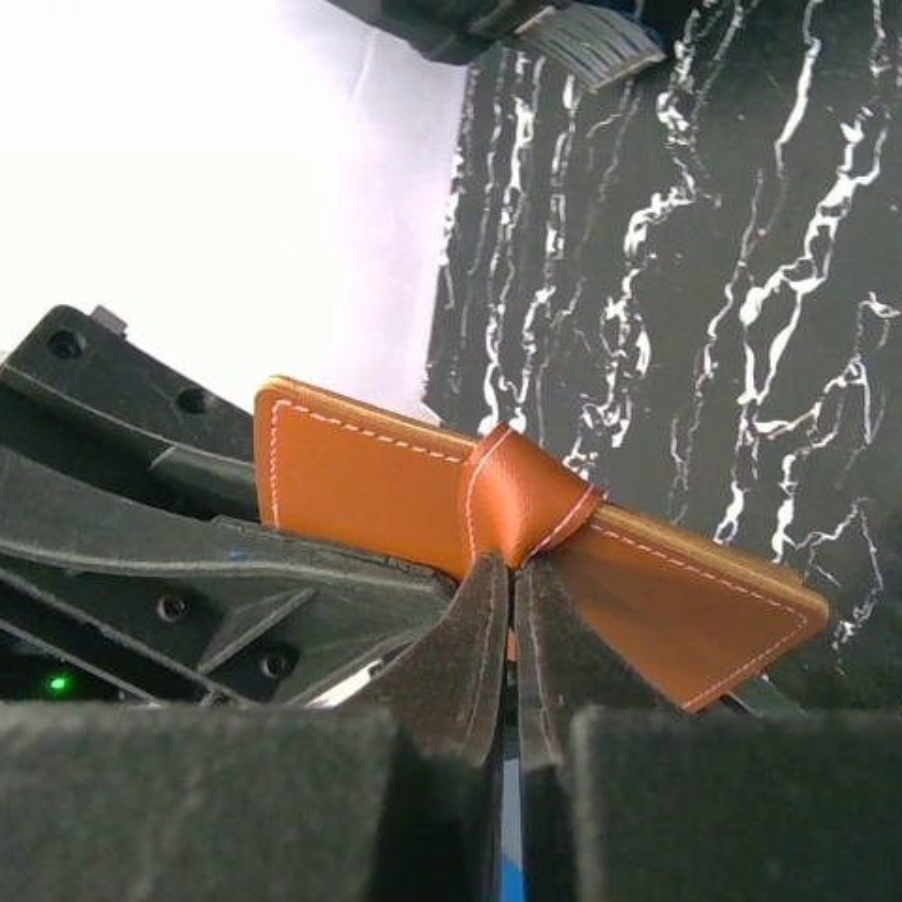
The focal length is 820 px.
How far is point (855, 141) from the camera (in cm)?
37.6
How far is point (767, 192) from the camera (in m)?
0.421
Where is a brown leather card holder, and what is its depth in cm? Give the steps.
Location: (380, 483)
Edge pixels: (255, 418), (785, 651)
Span in the image = √((785 - 255)² + (651 - 418)²) = 579 px
Real span ≈ 10.2 cm
Depth = focal length · real span / span in the image = 820 · 10.2 / 579 = 14.4 cm
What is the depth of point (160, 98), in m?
0.560
